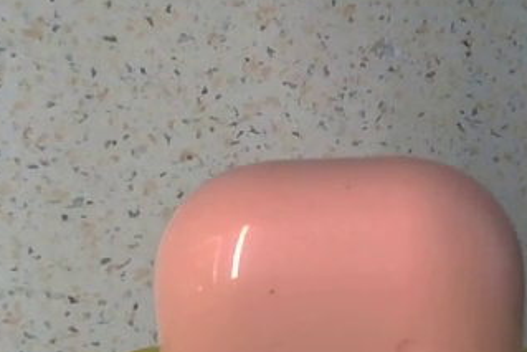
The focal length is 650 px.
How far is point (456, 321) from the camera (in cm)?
7.1
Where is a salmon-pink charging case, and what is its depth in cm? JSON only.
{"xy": [341, 296], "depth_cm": 7.0}
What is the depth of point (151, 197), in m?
0.212
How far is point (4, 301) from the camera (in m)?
0.199
